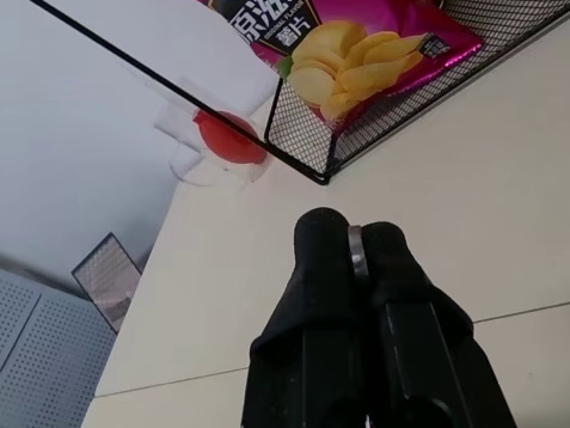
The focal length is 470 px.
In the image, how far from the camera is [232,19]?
32.5 centimetres

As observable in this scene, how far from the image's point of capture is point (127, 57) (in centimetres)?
33.5

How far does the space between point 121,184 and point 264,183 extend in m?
0.55

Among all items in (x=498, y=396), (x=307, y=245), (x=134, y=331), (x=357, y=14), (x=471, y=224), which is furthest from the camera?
(x=134, y=331)

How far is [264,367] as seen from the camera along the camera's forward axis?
0.07 meters

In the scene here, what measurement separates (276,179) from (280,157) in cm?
12.3

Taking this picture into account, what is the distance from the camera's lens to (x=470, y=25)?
330 mm

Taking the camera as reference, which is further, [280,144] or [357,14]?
[280,144]

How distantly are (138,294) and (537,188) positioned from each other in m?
0.66

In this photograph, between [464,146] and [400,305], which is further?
[464,146]

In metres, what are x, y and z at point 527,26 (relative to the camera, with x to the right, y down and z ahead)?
(0.145, -0.112, 0.273)

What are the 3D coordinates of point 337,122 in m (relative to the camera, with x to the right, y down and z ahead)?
(0.044, -0.075, 0.385)

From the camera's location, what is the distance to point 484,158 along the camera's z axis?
0.851 ft

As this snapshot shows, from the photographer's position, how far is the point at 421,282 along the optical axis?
0.07m

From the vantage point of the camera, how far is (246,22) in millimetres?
322

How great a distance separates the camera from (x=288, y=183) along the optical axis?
47.2cm

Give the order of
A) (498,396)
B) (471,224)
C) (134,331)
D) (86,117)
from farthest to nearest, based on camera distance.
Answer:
1. (86,117)
2. (134,331)
3. (471,224)
4. (498,396)

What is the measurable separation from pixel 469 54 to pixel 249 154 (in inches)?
11.14

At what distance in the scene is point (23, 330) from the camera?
140.8 cm

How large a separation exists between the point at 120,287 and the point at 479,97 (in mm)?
1009

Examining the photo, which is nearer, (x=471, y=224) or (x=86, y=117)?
(x=471, y=224)

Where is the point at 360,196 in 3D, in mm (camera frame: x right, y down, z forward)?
(56, -13, 349)

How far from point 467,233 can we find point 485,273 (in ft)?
0.09
